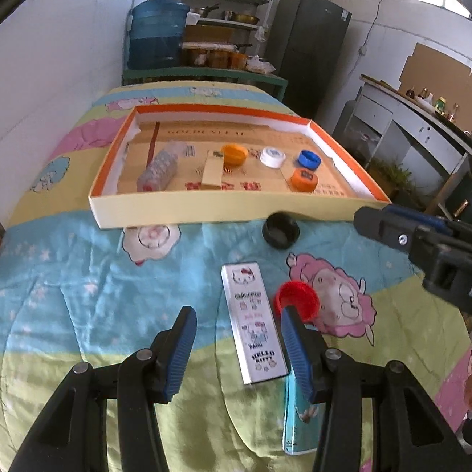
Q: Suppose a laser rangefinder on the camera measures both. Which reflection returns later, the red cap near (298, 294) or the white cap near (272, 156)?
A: the white cap
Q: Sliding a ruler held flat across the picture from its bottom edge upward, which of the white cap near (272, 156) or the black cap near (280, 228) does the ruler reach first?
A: the black cap
